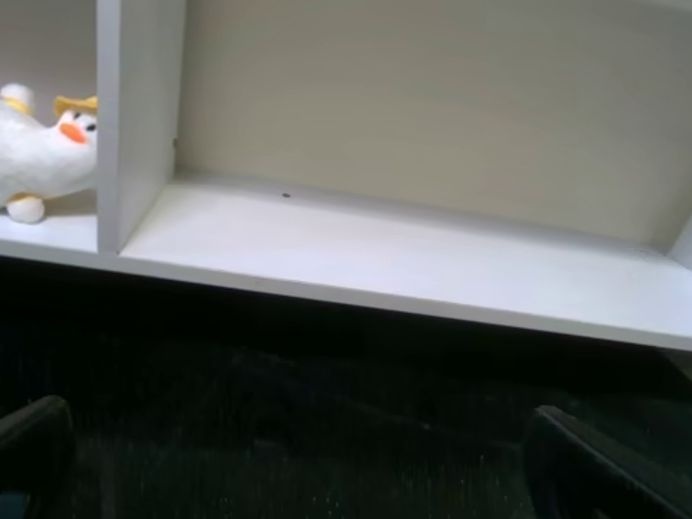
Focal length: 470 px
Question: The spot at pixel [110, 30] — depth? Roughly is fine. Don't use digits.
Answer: two hundred forty millimetres

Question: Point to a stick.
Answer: not in view

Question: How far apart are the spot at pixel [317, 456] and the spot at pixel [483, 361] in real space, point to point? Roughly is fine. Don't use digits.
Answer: one hundred ninety-eight millimetres

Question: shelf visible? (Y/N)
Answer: Y

